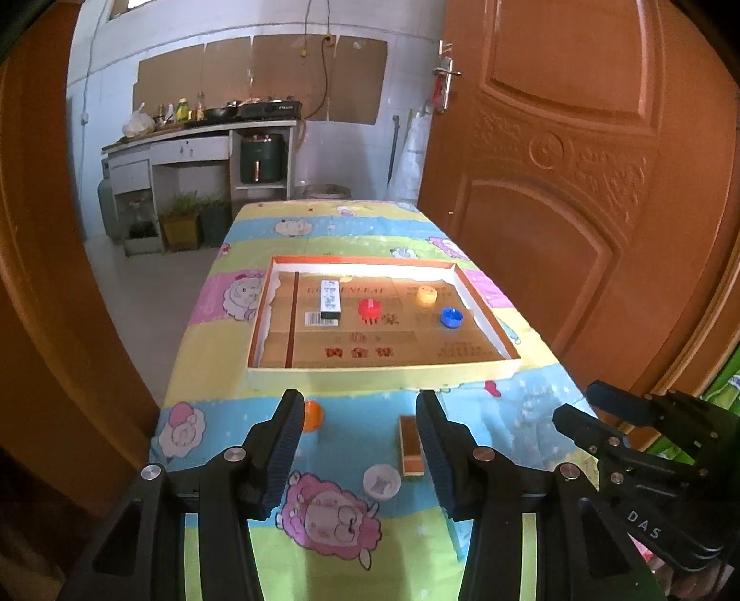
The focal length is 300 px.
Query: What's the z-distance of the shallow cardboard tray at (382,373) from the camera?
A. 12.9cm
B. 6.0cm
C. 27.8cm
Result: C. 27.8cm
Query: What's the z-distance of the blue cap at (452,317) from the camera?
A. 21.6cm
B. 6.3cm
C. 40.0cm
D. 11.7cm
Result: C. 40.0cm
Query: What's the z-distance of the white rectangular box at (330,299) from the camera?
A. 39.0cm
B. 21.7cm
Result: A. 39.0cm
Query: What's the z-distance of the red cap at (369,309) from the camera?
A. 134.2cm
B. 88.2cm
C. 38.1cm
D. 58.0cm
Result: C. 38.1cm
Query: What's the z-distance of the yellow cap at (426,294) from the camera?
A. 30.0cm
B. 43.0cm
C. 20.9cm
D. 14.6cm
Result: B. 43.0cm
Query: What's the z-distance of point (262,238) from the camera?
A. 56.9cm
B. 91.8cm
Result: A. 56.9cm
